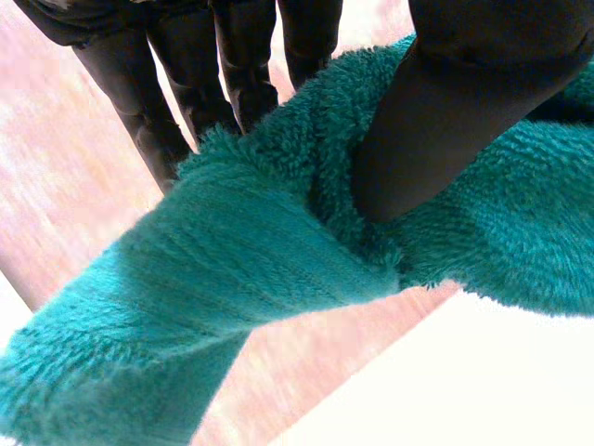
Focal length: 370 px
**Which of point (451, 363) or point (306, 345) is the shorter distance from the camera?**
Point (451, 363), by the look of it.

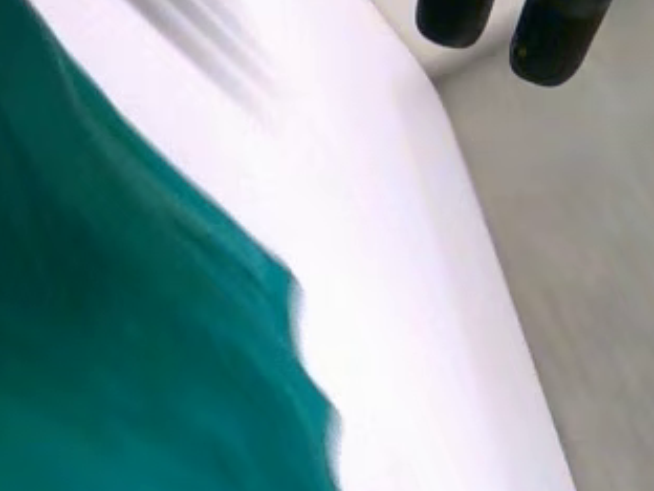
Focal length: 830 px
**Which of point (344, 282) or point (351, 61) is the shorter distance from the camera?**
Point (344, 282), by the look of it.

